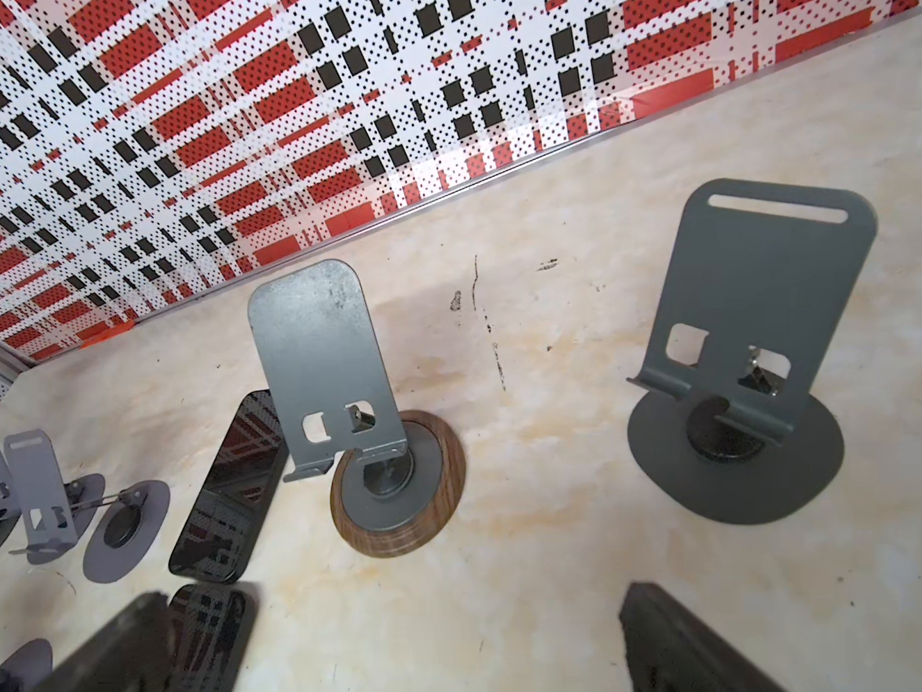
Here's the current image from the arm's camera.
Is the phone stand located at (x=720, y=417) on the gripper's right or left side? Right
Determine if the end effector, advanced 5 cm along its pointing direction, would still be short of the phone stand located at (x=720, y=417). Yes
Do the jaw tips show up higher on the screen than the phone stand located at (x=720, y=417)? No
